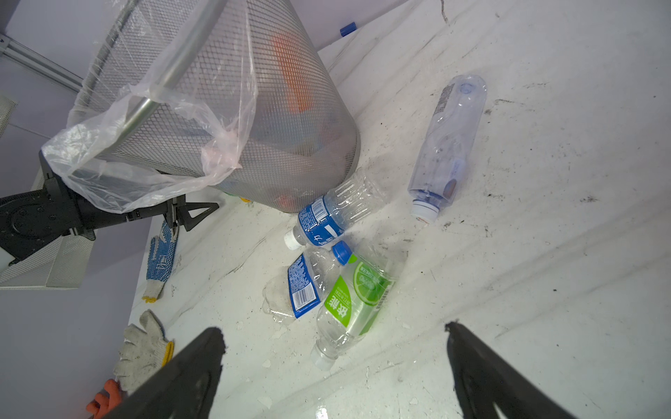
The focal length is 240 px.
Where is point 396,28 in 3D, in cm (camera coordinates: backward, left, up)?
(-44.1, -12.2, 30.6)

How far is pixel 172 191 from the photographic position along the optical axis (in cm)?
20.7

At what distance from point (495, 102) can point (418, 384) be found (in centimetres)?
35.1

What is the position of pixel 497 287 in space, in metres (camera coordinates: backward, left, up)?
(-0.263, -0.186, -0.089)

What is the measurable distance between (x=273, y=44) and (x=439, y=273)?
0.967 ft

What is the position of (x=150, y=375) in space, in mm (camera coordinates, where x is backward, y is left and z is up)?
(-496, 382, -342)

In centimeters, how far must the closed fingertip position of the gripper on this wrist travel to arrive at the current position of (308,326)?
29.6

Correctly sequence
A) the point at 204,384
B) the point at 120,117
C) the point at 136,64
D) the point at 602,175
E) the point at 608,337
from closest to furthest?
the point at 204,384 → the point at 120,117 → the point at 608,337 → the point at 602,175 → the point at 136,64

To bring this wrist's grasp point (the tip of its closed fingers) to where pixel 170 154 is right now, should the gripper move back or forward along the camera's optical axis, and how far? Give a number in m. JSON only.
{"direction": "forward", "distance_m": 0.104}

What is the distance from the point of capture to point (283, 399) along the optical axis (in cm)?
34.6

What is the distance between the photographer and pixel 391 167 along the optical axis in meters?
0.367

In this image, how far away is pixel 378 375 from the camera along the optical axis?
0.295m

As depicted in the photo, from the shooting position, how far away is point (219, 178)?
220 mm

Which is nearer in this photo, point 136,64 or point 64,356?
point 136,64

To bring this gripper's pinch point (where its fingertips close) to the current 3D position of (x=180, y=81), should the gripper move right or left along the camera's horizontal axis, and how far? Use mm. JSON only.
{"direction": "left", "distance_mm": 98}

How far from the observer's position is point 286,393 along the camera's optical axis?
1.138 ft

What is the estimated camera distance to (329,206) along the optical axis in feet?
1.097

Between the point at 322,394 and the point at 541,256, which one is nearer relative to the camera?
the point at 541,256

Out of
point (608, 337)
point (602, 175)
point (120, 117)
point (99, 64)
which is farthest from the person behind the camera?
point (99, 64)

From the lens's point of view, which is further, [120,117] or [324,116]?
[324,116]

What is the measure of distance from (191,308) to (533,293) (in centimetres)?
58.2

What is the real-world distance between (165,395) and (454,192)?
0.329 m

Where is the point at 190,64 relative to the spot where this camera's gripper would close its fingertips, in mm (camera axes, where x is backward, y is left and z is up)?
(-61, 92, 136)

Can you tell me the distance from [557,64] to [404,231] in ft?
0.899

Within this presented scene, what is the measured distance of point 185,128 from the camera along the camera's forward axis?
184 millimetres

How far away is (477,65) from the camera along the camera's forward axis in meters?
0.346

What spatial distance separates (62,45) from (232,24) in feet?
2.327
